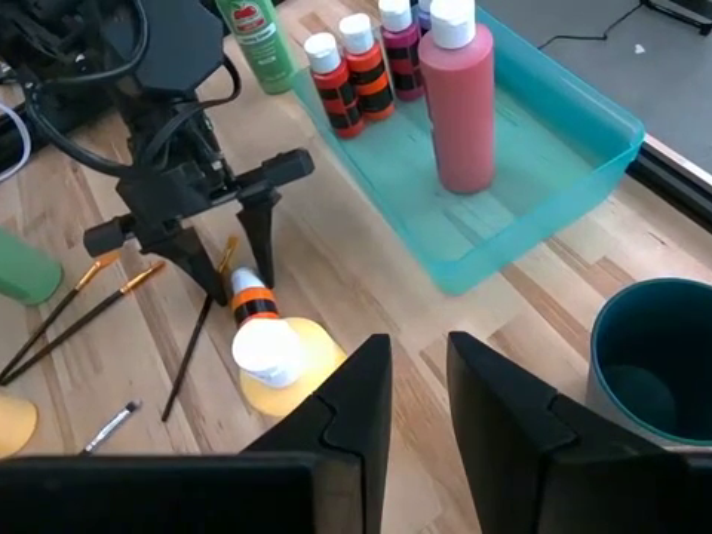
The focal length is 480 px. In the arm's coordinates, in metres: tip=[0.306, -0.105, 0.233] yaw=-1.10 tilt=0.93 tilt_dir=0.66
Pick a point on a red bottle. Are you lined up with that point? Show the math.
Red bottle: at (330, 68)
Going straight down, the gripper lands at: (490, 485)
Error right in the picture ≈ -0.093 m
Error up in the picture ≈ 0.320 m
Picture right, in the arm's axes = (cos(yaw), sin(yaw)) = (cos(-1.10), sin(-1.10)) = (0.454, -0.891)
Picture up, in the arm's axes = (-sin(yaw), cos(yaw)) = (0.891, 0.454)
Move = error right × picture right + error up × picture up = -0.093 × (0.454, -0.891) + 0.320 × (0.891, 0.454) = (0.243, 0.228) m
New position = tip + move = (0.306, -0.105) + (0.243, 0.228) = (0.549, 0.123) m
Length of the move = √(0.243² + 0.228²) = 0.333 m
Lined up (within 0.02 m)? 0.333 ≥ 0.02, so no
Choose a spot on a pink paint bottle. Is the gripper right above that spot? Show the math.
Pink paint bottle: at (398, 27)
Going straight down, the gripper lands at: (490, 485)
Error right in the picture ≈ -0.032 m
Error up in the picture ≈ 0.358 m
Picture right, in the arm's axes = (cos(yaw), sin(yaw)) = (cos(-1.10), sin(-1.10)) = (0.454, -0.891)
Picture up, in the arm's axes = (-sin(yaw), cos(yaw)) = (0.891, 0.454)
Move = error right × picture right + error up × picture up = -0.032 × (0.454, -0.891) + 0.358 × (0.891, 0.454) = (0.304, 0.191) m
New position = tip + move = (0.306, -0.105) + (0.304, 0.191) = (0.610, 0.086) m
Length of the move = √(0.304² + 0.191²) = 0.359 m
Lined up (within 0.02 m)? 0.359 ≥ 0.02, so no
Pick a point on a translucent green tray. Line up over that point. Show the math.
Translucent green tray: at (570, 138)
Going straight down, the gripper lands at: (490, 485)
Error right in the picture ≈ 0.100 m
Error up in the picture ≈ 0.270 m
Picture right, in the arm's axes = (cos(yaw), sin(yaw)) = (cos(-1.10), sin(-1.10)) = (0.454, -0.891)
Picture up, in the arm's axes = (-sin(yaw), cos(yaw)) = (0.891, 0.454)
Move = error right × picture right + error up × picture up = 0.100 × (0.454, -0.891) + 0.270 × (0.891, 0.454) = (0.286, 0.033) m
New position = tip + move = (0.306, -0.105) + (0.286, 0.033) = (0.592, -0.072) m
Length of the move = √(0.286² + 0.033²) = 0.288 m
Lined up before the move (within 0.02 m)? 0.288 ≥ 0.02, so no
